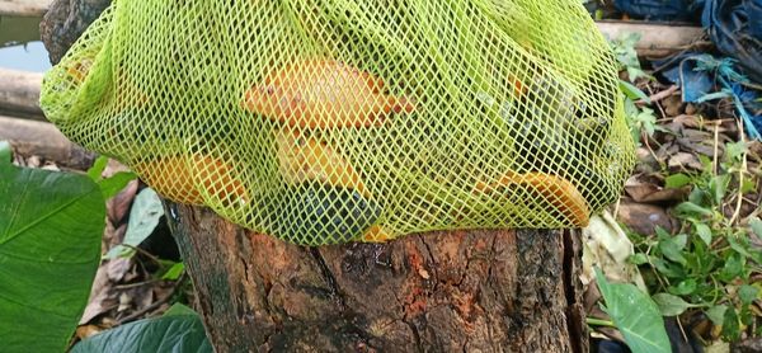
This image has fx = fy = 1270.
Q1. depth from camera for the wooden log at (655, 36)
[centimeters] Tell me briefly.
A1. The camera is 159 cm from the wooden log at (655, 36).

Q2. What size is the orange fish at (323, 97) along its longest edge? [centimeters] Tell me briefly.
A2. About 11 cm.

Q3. How far from the camera would you say the dry brown leaf at (652, 191) is? [centimeters] Tell me briefly.
A3. I'd say 134 cm.

Q4. Depth comparison between the green leaf at (140, 222) and the orange fish at (323, 97): which is farther? Tell me briefly.
A4. The green leaf is deeper.

